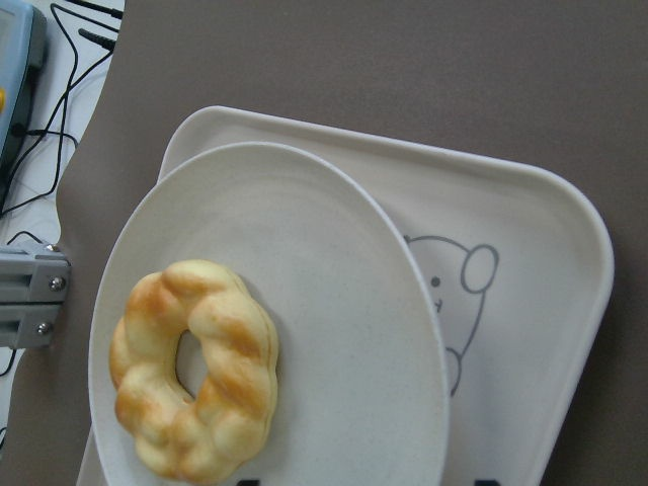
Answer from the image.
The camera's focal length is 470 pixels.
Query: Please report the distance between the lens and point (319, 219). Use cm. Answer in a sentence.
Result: It's 18.7 centimeters away.
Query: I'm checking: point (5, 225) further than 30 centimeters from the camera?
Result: Yes
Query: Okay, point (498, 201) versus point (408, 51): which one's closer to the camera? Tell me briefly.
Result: Looks like point (498, 201).
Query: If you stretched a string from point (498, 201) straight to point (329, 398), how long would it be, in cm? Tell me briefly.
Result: roughly 9.8 centimeters
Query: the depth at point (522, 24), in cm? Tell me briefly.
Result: 17.8 centimeters or so.
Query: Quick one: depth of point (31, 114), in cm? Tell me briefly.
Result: Maybe 60.4 centimeters.
